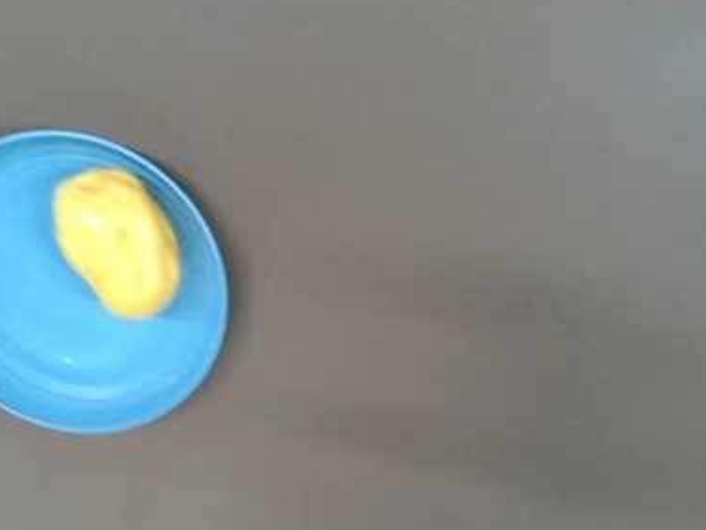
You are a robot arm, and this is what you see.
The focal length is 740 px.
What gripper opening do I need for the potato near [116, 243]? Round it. approximately 6 centimetres
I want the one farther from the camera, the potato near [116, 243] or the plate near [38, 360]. the plate
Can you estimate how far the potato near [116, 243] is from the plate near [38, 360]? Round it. approximately 13 centimetres
